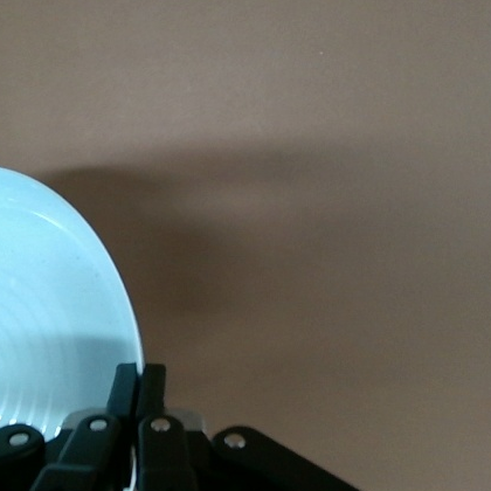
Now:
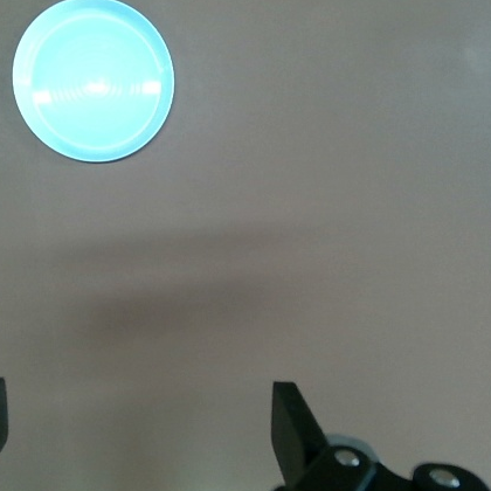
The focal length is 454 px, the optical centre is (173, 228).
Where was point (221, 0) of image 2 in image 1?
[363, 111]
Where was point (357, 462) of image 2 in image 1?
on the gripper
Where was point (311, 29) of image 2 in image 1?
out of view
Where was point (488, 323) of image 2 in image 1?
out of view
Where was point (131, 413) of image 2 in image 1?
out of view
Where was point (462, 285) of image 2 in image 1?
out of view
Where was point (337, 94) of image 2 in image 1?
out of view
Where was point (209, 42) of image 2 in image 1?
[337, 181]
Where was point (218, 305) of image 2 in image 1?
out of view
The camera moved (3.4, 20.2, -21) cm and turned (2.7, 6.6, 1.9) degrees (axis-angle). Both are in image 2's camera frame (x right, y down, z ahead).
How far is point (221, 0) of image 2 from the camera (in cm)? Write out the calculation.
Same point in image 1: (363, 111)
Lens distortion: small
Corrected for the turn = (363, 111) rotated by (-2.7, -6.6, -1.9) degrees = (299, 133)
Parallax in y = 133 - 0 = 133 px
Pixels from centre = 133 - 228 = -95 px
Depth = (focal length · move down - pixels from centre · move ahead) / parallax = (454 · 20.2 - (-95) · (-21)) / 133 = (9170.8 - 1995) / 133 = 7175.8 / 133 = 54.0 cm
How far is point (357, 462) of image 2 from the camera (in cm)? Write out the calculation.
Same point in image 1: it moves with the camera, so can't triangulate
Estimated depth ≈ 10.2 cm
